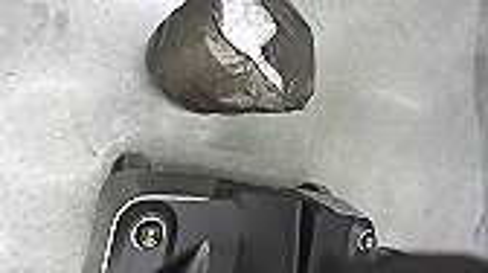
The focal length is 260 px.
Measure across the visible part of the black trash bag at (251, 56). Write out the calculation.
Actual size: about 36.0 cm
Opposite edges: (146, 56), (312, 56)
Size in pixels = 312 - 146 = 166 px
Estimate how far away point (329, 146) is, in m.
1.01
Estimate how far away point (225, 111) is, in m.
0.59
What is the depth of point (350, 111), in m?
1.04
